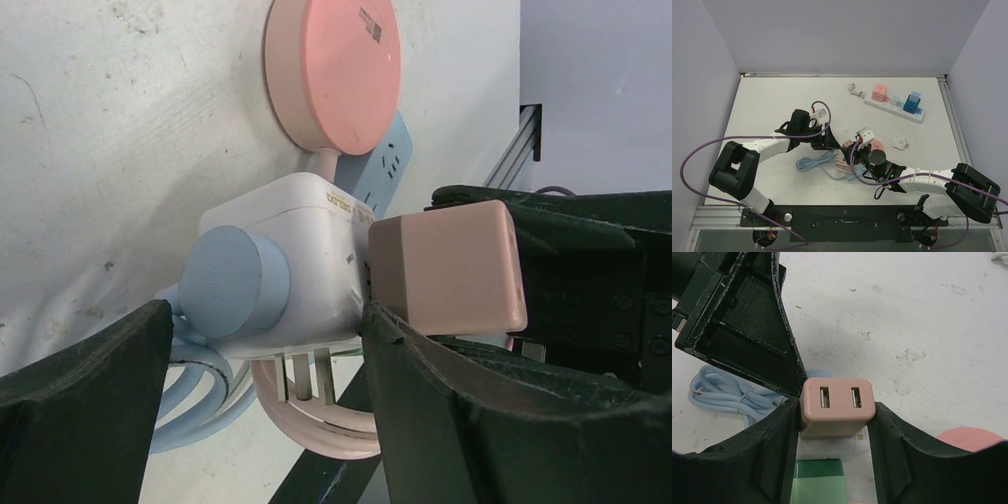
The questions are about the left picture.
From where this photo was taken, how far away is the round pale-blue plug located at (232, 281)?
The z-distance from the camera to the round pale-blue plug located at (232, 281) is 14.1 centimetres.
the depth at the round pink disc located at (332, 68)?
The round pink disc located at (332, 68) sits 23.5 centimetres from the camera.
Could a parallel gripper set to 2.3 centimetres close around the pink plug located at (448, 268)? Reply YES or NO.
NO.
